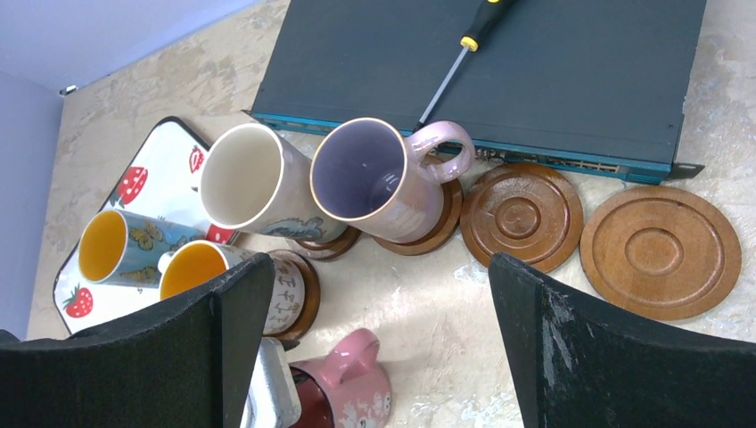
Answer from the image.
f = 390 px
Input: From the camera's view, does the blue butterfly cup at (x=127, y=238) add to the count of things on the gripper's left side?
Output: yes
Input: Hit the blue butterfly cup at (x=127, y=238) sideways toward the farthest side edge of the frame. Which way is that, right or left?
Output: right
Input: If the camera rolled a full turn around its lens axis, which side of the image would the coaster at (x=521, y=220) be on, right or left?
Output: right
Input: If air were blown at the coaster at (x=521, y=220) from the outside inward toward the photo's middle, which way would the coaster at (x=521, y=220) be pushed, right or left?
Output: left
